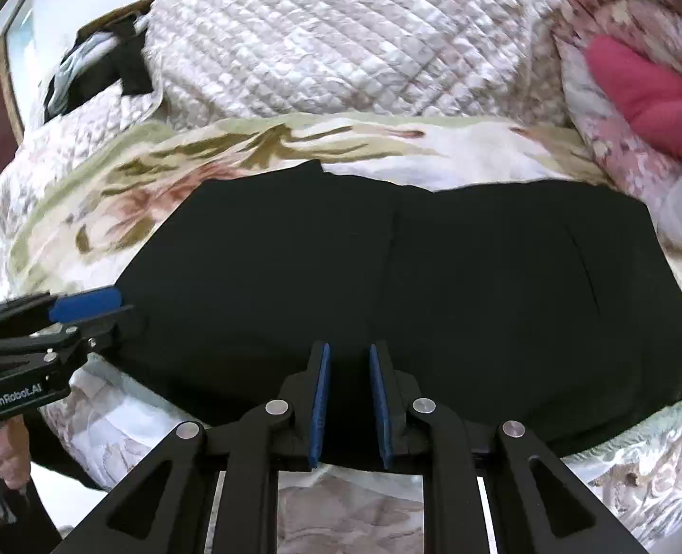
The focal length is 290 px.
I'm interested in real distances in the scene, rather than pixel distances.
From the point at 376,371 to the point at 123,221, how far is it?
0.382 m

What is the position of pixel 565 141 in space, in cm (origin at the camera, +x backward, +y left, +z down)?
(-31.6, -34.4, -21.0)

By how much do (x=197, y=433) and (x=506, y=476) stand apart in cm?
7.8

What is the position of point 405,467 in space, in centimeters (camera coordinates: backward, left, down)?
(-6.3, -1.6, 4.9)

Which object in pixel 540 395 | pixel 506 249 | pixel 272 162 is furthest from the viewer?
pixel 272 162

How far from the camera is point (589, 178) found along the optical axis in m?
0.241

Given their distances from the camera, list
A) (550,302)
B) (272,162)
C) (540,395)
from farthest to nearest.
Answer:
(272,162)
(550,302)
(540,395)

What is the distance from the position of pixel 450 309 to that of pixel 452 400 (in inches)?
1.72

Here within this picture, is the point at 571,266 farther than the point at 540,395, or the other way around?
the point at 571,266

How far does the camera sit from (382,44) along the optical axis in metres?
0.372

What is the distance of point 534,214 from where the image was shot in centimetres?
15.6

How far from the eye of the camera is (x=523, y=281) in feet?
0.419

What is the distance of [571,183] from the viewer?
6.45 inches

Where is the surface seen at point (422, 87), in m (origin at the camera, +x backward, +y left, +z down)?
(-0.410, -0.137, -0.323)

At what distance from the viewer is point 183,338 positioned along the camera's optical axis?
13.9 cm

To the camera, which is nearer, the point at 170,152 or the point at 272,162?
the point at 272,162

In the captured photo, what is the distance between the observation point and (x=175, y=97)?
48.9 centimetres

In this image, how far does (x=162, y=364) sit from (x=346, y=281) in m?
0.110

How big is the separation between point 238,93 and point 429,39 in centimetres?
37.7

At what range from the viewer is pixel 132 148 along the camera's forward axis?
439 millimetres

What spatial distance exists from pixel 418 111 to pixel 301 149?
0.790ft

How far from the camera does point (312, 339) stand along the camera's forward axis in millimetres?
130

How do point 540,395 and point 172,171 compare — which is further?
point 172,171
